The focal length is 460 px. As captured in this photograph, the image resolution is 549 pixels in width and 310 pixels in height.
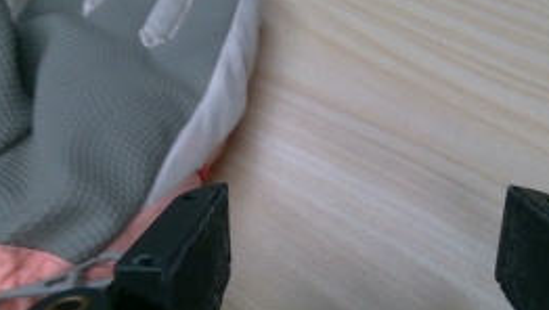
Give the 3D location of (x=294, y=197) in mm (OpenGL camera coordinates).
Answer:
(7, -14, -142)

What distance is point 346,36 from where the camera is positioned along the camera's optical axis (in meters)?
0.172

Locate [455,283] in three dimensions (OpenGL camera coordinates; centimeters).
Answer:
(5.1, -3.6, -12.1)

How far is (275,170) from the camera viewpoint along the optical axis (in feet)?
0.485

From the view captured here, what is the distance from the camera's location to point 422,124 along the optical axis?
149 millimetres

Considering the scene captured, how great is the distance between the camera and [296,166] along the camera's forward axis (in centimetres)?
14.8

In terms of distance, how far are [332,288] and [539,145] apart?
0.081m

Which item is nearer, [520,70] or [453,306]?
[453,306]

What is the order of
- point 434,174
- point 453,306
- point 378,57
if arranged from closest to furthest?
point 453,306 < point 434,174 < point 378,57

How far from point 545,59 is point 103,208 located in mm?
154

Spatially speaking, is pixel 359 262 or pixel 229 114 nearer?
pixel 359 262

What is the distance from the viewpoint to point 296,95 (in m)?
0.162

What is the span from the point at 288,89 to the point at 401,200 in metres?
0.057

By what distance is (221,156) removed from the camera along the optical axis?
0.154m

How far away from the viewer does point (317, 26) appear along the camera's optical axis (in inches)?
6.97

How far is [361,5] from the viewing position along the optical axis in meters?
0.179

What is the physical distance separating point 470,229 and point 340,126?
53 mm
